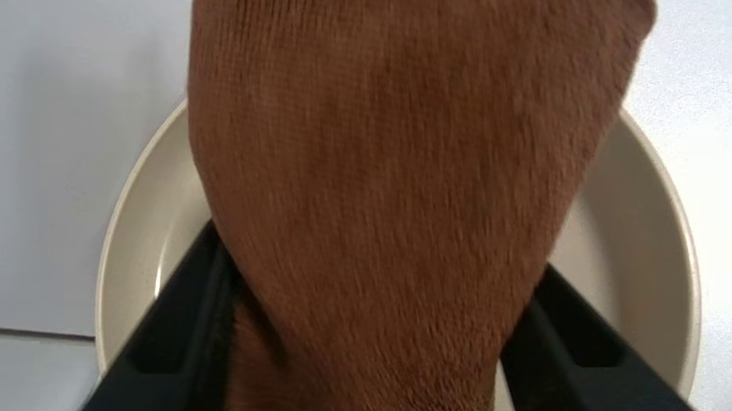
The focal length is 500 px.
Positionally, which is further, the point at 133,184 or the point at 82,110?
the point at 82,110

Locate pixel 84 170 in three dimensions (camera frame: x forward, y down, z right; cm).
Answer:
(22.8, -1.7, -13.5)

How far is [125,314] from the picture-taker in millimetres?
200

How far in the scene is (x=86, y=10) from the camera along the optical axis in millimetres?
252

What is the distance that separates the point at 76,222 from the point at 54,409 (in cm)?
8.6

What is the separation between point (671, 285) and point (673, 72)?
0.293 feet

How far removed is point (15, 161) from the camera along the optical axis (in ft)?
0.769

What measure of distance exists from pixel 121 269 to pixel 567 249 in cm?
18.0

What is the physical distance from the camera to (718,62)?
0.212 metres

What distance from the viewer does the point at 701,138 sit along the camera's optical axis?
0.204m

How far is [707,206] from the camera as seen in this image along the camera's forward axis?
0.647 feet

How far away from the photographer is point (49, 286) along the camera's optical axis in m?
0.213

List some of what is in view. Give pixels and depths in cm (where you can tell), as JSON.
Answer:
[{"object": "towel", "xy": [392, 209]}, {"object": "plate", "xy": [649, 256], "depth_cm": 18.1}]

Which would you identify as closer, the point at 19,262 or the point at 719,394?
the point at 719,394

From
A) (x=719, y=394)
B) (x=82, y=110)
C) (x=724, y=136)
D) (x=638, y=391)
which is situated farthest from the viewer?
(x=82, y=110)

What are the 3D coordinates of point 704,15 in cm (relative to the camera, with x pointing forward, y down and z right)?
(21.8, -7.5, 13.3)

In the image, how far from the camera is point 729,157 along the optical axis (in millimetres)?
201
